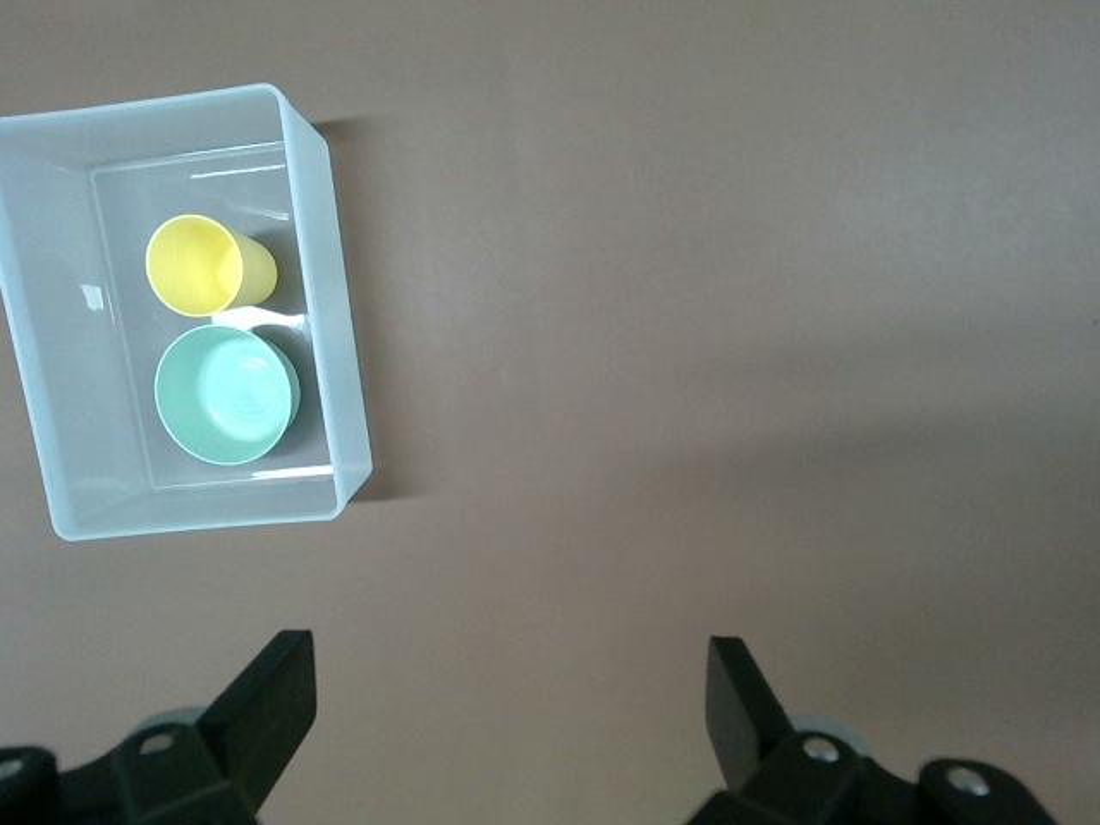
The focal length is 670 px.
Prompt: To protect a centred gripper from the yellow cup, on which side should a bumper pad go, right or left?
Response: left

Prompt: Would rotating the camera to the right push the mint-green bowl at 227,391 further from the centre of view?
Response: yes

Prompt: Would you need to subtract from the mint-green bowl at 227,391's x-coordinate to reach the centre's x?
Response: no

